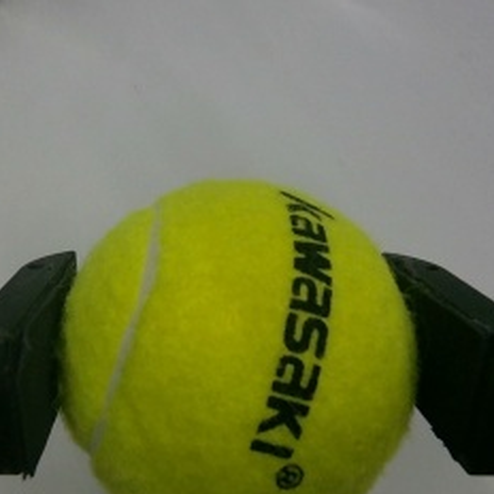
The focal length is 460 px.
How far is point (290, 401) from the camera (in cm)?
6.5
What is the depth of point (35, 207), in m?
0.170
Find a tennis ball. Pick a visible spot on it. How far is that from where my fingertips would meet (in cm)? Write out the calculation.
Where the fingertips would meet: at (224, 290), depth ≈ 11.2 cm
Tennis ball: at (237, 352), depth ≈ 6.4 cm
Ahead = object depth - fingertip depth = 6.4 - 11.2 = -4.8 cm
Right of the fingertips ≈ -0.2 cm
Down from the fingertips ≈ 0.5 cm
Total distance = √(ahead² + right² + down²) = √((-4.8)² + (-0.2)² + 0.5²) = 4.8 cm
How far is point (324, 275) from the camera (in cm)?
7.0
